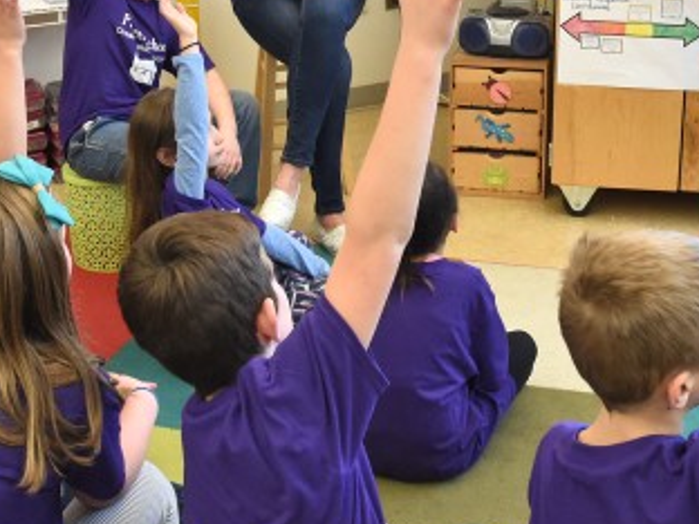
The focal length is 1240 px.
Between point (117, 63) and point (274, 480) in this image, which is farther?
point (117, 63)

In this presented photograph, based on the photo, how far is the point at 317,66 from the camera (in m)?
3.56

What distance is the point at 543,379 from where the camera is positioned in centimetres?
294

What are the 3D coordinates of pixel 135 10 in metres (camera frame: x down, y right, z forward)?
(-0.66, -0.56, 3.29)

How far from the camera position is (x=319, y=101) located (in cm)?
359

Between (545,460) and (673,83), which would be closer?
(545,460)

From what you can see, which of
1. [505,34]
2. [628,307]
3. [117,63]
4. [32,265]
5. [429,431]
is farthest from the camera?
[505,34]

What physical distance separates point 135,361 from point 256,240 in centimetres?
160

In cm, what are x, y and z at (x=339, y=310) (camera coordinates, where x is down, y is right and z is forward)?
(5, -1, 131)

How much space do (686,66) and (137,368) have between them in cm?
186

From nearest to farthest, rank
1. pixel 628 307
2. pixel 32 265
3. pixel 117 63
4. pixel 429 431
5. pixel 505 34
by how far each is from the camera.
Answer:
pixel 628 307
pixel 32 265
pixel 429 431
pixel 117 63
pixel 505 34

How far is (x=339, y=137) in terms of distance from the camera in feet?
12.2

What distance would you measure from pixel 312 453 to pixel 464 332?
110 cm

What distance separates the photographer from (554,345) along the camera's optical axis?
3.11 metres

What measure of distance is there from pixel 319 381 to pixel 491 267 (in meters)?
2.29

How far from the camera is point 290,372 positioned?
52.6 inches

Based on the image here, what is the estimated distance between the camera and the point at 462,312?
2370 mm

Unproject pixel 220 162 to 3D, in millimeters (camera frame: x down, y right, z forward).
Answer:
(-258, -328, 3240)

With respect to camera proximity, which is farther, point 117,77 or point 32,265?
point 117,77

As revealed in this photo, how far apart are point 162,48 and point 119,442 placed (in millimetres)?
1851

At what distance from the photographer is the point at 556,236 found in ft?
12.4

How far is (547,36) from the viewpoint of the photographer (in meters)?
3.87

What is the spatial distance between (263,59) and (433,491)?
194 centimetres
